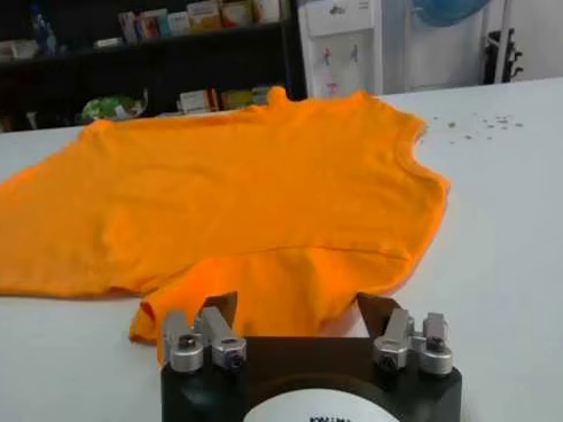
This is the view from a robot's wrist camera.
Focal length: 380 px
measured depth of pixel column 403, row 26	163 cm.
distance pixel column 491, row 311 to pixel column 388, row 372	11 cm.
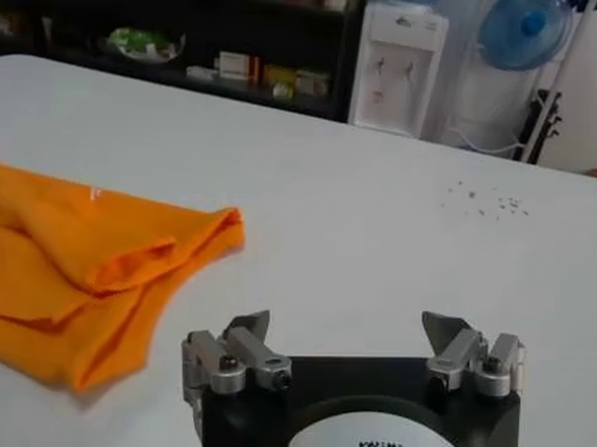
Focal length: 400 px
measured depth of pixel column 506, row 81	166 cm.
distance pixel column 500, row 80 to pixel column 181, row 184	166 cm.
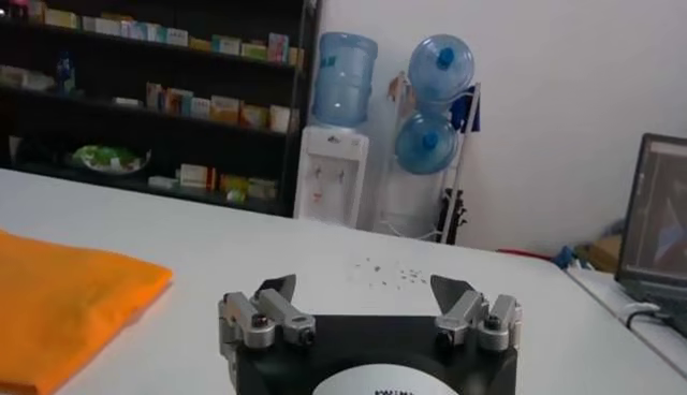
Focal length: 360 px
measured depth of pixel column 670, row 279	56 cm.
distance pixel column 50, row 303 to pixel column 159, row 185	160 cm.
